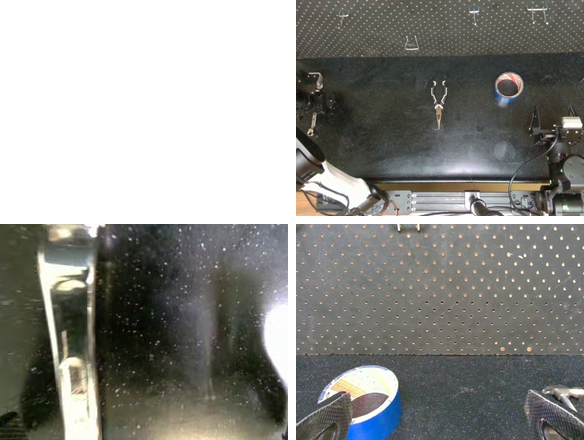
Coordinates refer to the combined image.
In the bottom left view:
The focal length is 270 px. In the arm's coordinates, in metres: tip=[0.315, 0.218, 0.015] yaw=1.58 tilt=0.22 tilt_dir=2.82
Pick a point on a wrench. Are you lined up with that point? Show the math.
Wrench: at (74, 344)
Going straight down, the gripper lands at: (148, 416)
Offset right in the picture ≈ -0.025 m
Offset up in the picture ≈ 0.029 m
Picture right, in the arm's axes = (cos(yaw), sin(yaw)) = (cos(1.58), sin(1.58)) = (-0.009, 1.000)
Picture up, in the arm's axes = (-sin(yaw), cos(yaw)) = (-1.000, -0.009)
Move = offset right × picture right + offset up × picture up = -0.025 × (-0.009, 1.000) + 0.029 × (-1.000, -0.009) = (-0.029, -0.025) m
Goal = tip + move = (0.315, 0.218) + (-0.029, -0.025) = (0.286, 0.193) m
Length of the move = √((-0.029)² + (-0.025)²) = 0.038 m
Lined up (within 0.02 m)? 0.038 ≥ 0.02, so no
